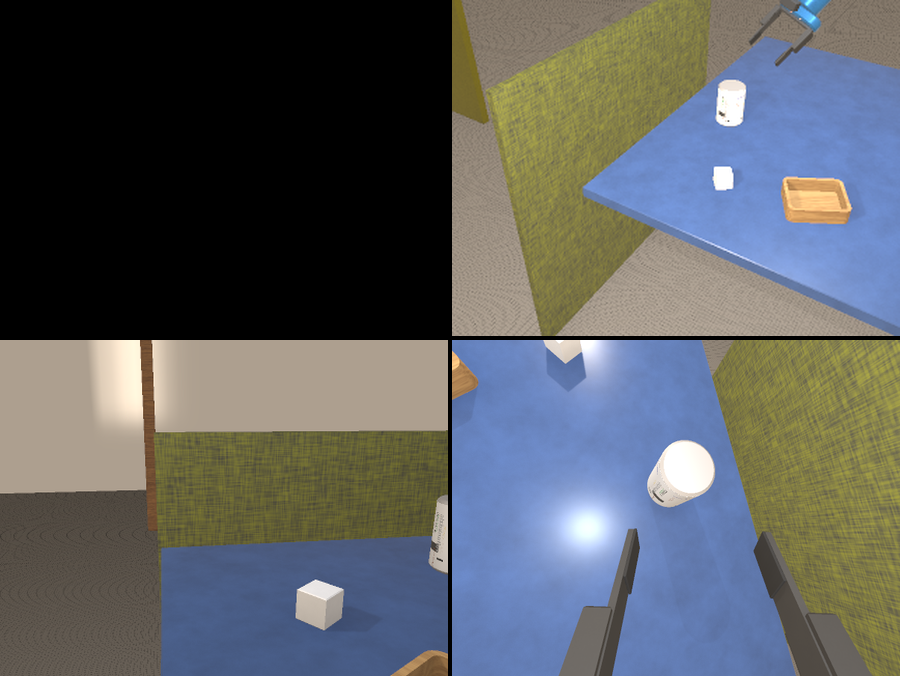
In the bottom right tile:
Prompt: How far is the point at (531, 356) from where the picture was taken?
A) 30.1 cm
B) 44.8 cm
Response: A)

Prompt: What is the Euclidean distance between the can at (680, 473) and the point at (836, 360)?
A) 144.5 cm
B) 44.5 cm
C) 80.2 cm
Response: B)

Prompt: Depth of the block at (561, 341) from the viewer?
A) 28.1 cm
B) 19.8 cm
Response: A)

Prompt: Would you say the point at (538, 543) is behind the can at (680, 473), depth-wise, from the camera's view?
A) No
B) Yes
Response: B)

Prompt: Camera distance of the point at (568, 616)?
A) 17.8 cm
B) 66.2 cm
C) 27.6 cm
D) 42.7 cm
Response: C)

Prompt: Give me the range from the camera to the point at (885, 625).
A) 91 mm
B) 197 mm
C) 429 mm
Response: C)

